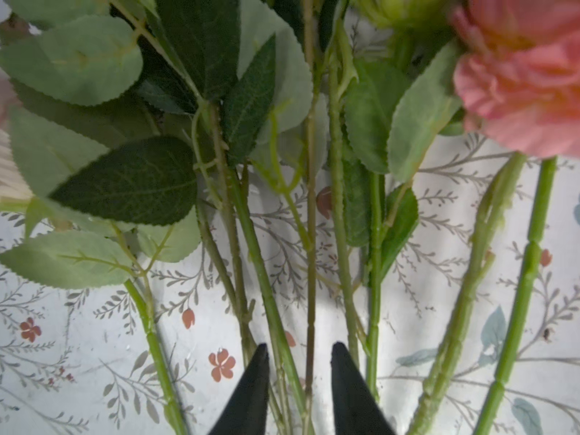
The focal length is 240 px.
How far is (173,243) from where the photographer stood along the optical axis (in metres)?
0.14

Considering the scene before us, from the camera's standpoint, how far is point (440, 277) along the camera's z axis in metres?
0.12

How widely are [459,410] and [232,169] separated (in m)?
0.16

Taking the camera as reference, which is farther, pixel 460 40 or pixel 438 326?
pixel 438 326

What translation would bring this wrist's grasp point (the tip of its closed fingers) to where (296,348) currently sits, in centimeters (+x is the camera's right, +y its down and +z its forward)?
(0.1, 1.5, 3.9)

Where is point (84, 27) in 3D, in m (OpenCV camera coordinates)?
(-0.087, -0.075, 0.107)

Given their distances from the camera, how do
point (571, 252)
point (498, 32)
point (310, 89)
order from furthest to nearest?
point (571, 252), point (310, 89), point (498, 32)

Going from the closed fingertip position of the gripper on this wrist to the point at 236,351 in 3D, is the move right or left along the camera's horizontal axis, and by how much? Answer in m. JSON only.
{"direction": "left", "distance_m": 0.033}

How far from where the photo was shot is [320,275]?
0.13 meters

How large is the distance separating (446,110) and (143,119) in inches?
5.34

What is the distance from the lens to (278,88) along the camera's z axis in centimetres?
9.2

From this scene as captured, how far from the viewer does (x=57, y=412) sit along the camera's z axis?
0.16 metres

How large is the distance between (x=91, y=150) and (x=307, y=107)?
0.09 metres

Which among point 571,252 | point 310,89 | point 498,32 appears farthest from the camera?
point 571,252

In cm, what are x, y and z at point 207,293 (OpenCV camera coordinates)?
(-4.7, 4.1, 14.2)

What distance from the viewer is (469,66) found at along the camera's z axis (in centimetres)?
7.3

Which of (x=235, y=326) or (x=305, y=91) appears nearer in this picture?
(x=305, y=91)

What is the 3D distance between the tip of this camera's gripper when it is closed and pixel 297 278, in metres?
0.04

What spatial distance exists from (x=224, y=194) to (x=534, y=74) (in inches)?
4.24

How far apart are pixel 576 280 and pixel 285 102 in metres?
0.16

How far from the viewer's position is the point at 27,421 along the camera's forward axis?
16.0cm

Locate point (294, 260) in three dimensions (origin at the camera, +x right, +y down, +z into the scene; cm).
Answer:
(0.3, 2.2, 13.4)

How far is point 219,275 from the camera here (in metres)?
0.14

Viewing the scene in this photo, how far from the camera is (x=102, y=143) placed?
112mm

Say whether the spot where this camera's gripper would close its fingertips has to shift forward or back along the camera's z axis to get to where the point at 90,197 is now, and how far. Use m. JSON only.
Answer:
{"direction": "back", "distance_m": 0.026}

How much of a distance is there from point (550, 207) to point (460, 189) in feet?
0.14
